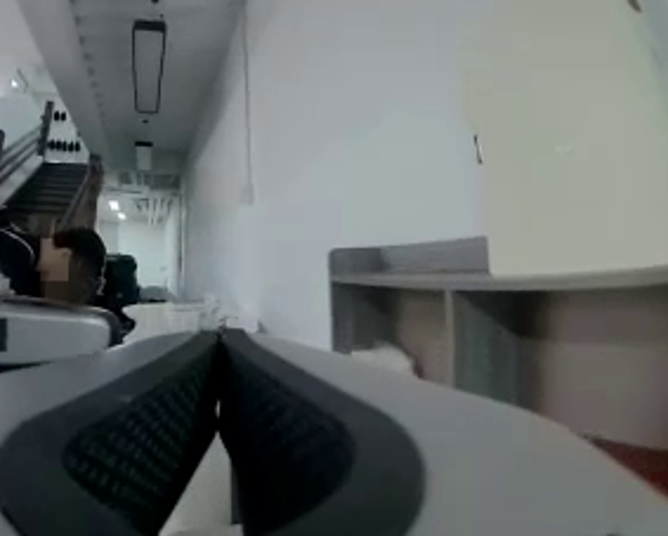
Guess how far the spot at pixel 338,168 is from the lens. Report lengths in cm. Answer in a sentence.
The distance from the camera to the spot at pixel 338,168 is 96cm.

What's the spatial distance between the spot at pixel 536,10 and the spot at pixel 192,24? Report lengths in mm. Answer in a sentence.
distance from the spot at pixel 536,10 to the spot at pixel 192,24 is roughly 2373mm

